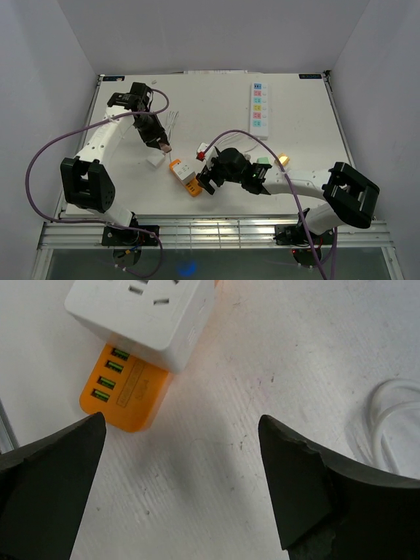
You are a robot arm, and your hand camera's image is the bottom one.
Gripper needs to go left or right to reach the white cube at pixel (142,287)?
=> Left.
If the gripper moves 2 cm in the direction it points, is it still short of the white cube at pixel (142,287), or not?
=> Yes.
